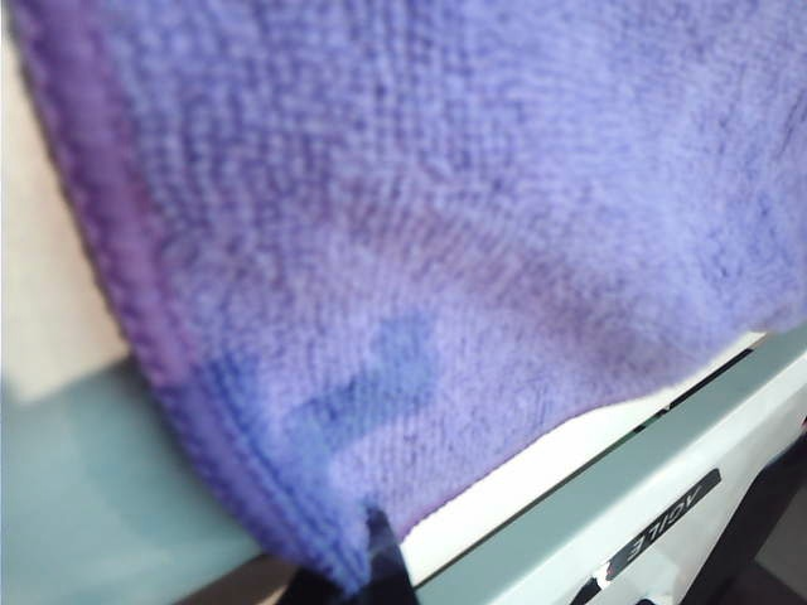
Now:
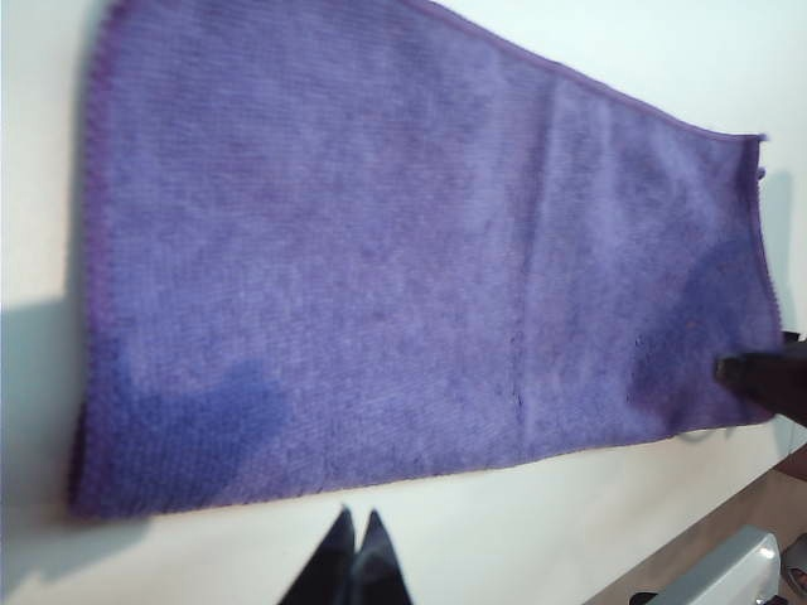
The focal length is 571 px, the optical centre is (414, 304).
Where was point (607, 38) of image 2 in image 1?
out of view
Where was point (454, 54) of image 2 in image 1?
out of view
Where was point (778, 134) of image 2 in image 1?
out of view
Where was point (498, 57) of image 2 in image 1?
out of view
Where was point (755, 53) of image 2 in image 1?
out of view
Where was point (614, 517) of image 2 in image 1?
out of view
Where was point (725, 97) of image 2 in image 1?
out of view
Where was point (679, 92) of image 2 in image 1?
out of view
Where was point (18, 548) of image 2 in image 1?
out of view
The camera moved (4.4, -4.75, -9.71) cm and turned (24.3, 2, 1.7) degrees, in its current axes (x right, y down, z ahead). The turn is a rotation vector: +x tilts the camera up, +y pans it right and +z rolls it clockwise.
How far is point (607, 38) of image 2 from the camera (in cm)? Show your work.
In image 1: out of view, so can't triangulate
Estimated depth ≈ 23.4 cm
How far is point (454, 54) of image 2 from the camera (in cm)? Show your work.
In image 1: out of view, so can't triangulate
Estimated depth ≈ 17.6 cm
